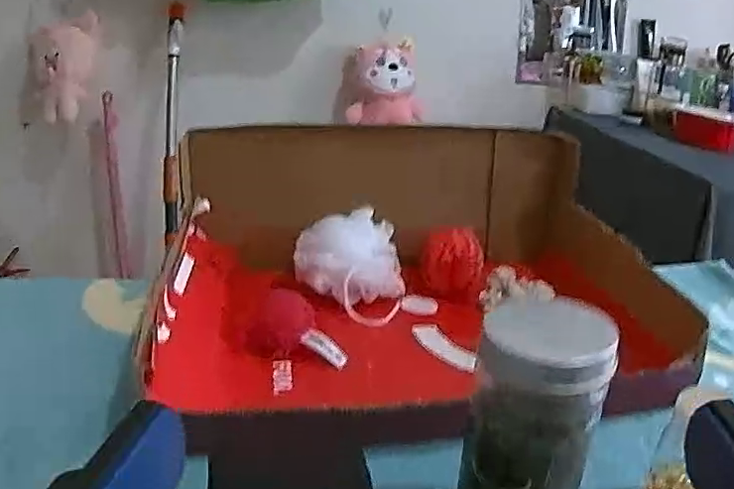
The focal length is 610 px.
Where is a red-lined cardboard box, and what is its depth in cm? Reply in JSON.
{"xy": [431, 366], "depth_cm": 42.2}
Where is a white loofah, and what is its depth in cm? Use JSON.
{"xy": [347, 247], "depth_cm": 48.3}
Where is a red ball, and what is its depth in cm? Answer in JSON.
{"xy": [283, 321], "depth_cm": 41.8}
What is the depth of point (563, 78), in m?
1.48
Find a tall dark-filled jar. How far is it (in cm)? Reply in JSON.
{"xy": [536, 435], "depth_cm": 22.8}
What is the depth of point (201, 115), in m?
1.32
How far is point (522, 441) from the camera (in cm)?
23.0
